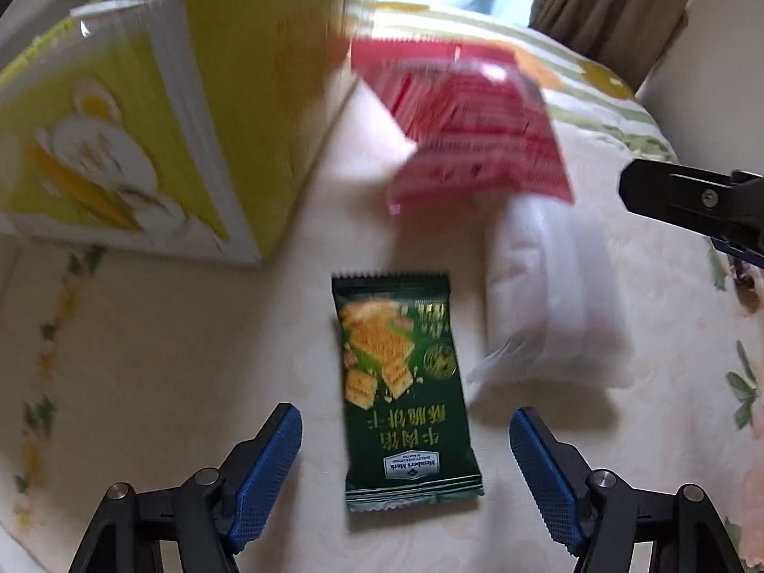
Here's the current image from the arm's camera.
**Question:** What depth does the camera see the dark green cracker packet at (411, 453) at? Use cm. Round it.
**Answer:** Somewhere near 13 cm.

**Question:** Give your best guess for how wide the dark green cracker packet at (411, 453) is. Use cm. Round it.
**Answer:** Close to 5 cm.

